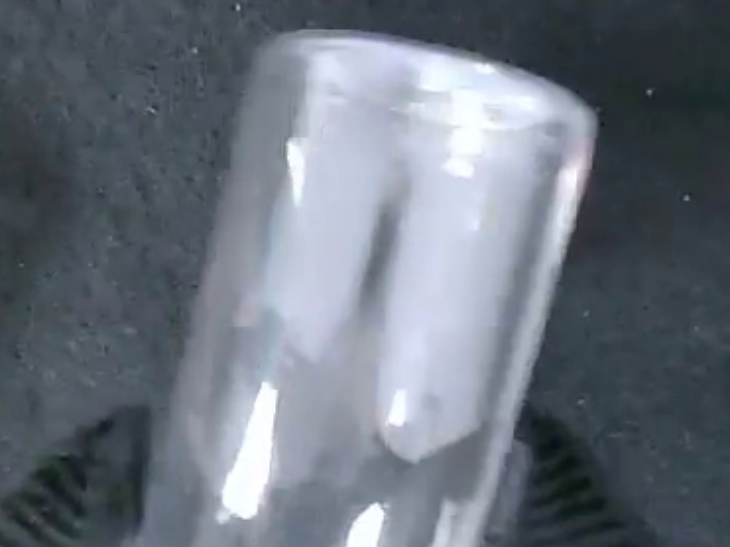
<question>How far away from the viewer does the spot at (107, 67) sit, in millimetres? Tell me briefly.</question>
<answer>Around 161 mm.</answer>
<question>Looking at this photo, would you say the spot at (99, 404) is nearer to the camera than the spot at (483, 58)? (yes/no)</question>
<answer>No.</answer>
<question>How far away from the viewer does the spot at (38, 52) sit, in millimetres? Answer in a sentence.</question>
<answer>I'd say 164 mm.</answer>
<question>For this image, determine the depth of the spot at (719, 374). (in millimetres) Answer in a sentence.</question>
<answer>That's 144 mm.</answer>
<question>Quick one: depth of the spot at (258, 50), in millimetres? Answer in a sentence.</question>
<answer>It's 153 mm away.</answer>
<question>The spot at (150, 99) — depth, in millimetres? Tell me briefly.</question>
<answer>160 mm or so.</answer>
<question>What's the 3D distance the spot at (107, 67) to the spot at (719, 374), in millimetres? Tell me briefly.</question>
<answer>Approximately 115 mm.</answer>
